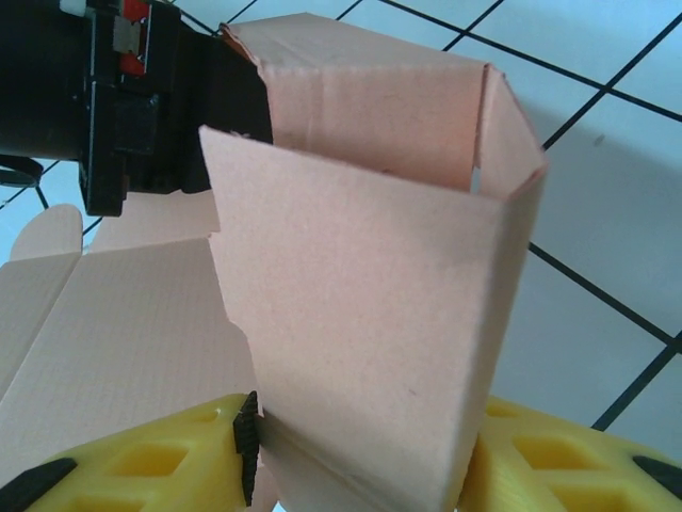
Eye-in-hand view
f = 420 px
how far is the salmon box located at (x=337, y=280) away from the gripper tips
Report lengths in inches. Round it. The gap between the jaw tips and the salmon box is about 2 in.
